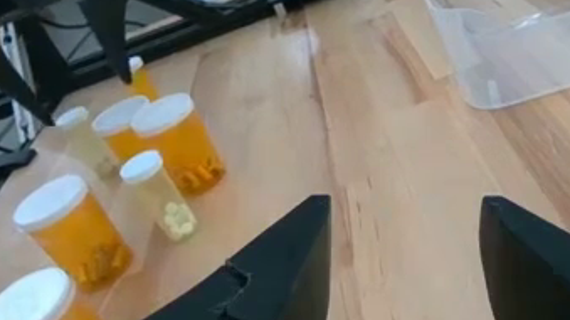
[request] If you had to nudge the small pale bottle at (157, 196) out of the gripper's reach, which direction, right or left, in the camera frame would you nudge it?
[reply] left
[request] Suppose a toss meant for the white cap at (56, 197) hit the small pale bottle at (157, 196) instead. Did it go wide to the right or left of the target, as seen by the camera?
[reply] right
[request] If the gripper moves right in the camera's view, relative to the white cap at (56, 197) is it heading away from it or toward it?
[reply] away from it
